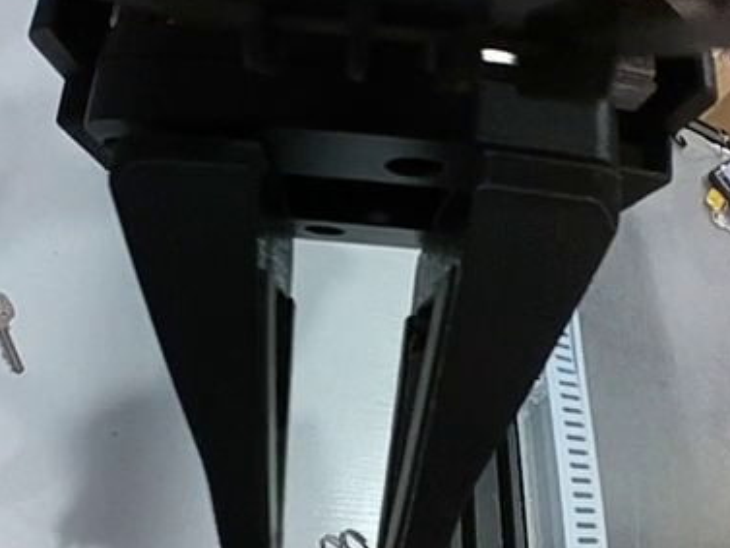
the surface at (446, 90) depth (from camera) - 0.075 m.
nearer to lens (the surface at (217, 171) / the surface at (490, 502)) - The surface at (217, 171).
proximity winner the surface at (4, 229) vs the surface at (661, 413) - The surface at (4, 229).
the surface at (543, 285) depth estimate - 0.079 m.
